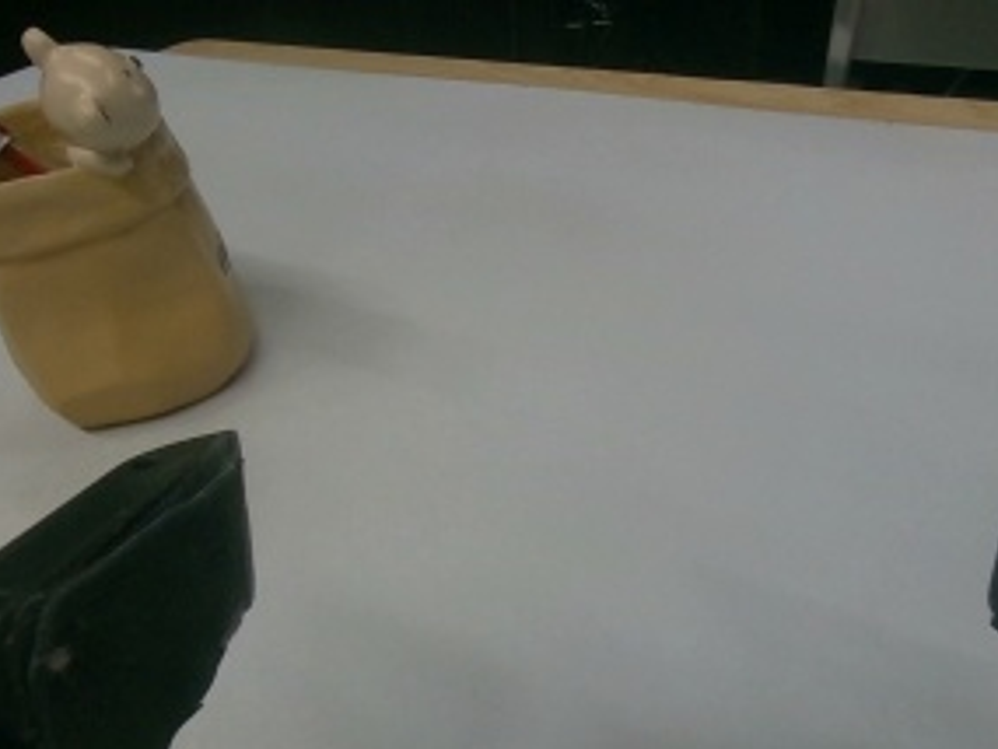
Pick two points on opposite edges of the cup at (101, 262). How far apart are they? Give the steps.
True size ≈ 11.0 cm
Edge pixels: (14, 101), (181, 409)
Apparent size = √((181 − 14)² + (409 − 101)²) = 350 px
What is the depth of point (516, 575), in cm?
18.3
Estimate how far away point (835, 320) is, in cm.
24.9
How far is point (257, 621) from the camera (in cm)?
17.9
